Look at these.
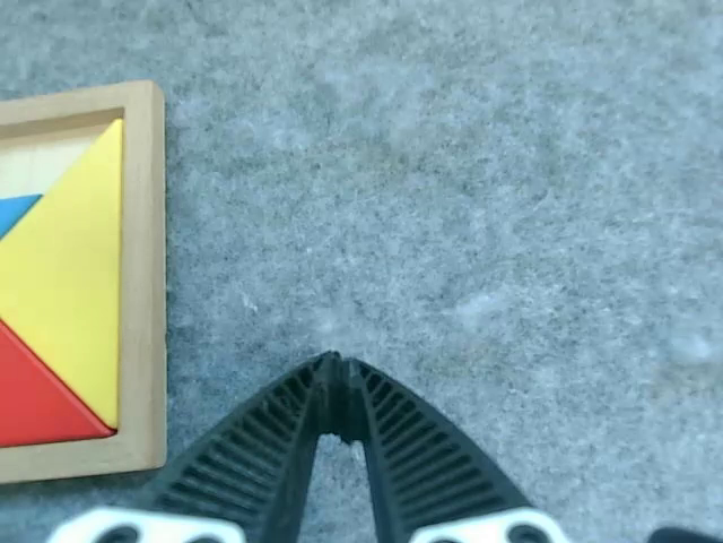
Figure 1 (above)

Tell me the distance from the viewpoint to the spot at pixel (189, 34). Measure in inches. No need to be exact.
7 inches.
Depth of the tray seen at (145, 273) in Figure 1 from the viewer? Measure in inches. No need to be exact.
6 inches.
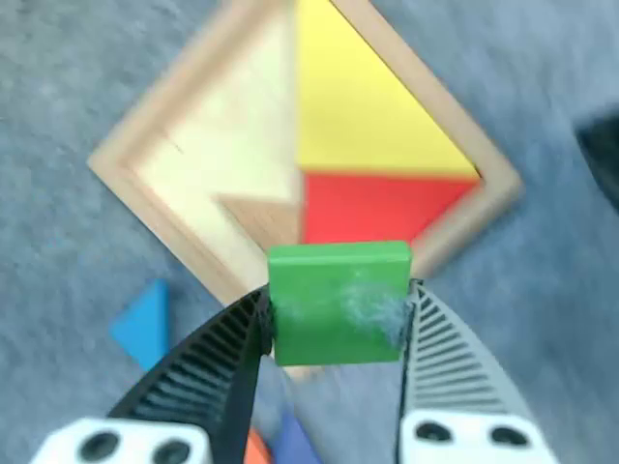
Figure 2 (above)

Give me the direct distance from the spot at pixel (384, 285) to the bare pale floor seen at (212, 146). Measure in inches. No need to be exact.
4 inches.
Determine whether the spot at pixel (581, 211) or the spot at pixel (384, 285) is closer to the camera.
The spot at pixel (384, 285).
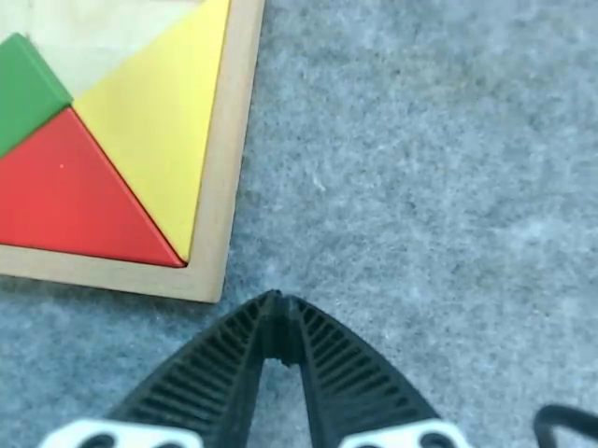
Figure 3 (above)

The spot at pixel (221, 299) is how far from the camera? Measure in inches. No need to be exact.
5 inches.
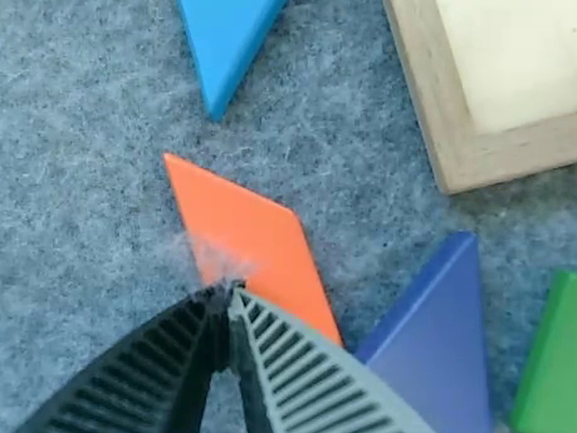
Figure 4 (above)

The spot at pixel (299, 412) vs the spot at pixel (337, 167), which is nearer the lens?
The spot at pixel (299, 412).
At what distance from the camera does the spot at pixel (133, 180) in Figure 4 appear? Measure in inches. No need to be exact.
6 inches.
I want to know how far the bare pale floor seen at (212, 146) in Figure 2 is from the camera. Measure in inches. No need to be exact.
7 inches.
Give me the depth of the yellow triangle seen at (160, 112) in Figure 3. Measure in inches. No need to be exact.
5 inches.
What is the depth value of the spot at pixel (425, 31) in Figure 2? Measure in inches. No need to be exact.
6 inches.
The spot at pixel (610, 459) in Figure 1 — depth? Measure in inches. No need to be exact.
5 inches.
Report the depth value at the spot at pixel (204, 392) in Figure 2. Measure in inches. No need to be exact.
3 inches.
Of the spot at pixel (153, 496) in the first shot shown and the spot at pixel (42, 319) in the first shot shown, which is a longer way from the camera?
The spot at pixel (42, 319) in the first shot shown.
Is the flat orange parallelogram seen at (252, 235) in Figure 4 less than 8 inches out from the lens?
Yep.
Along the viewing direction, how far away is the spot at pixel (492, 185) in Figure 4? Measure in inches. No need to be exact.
5 inches.
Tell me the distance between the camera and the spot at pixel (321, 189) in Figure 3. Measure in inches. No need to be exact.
6 inches.
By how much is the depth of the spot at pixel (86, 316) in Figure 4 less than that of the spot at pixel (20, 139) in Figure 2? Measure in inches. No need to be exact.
2 inches.
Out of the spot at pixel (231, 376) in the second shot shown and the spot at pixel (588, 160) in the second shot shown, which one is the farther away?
The spot at pixel (588, 160) in the second shot shown.
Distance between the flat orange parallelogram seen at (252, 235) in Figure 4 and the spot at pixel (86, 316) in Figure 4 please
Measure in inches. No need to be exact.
2 inches.
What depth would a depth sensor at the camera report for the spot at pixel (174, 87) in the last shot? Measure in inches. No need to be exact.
6 inches.
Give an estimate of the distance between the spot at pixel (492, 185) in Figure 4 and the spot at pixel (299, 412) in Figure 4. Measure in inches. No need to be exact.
3 inches.
